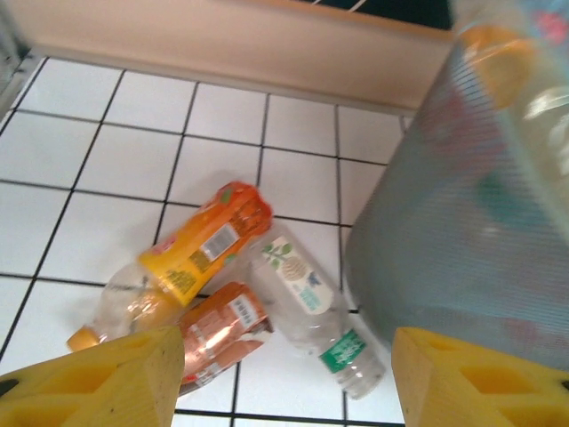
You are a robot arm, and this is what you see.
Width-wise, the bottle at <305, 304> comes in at 6.4 centimetres.
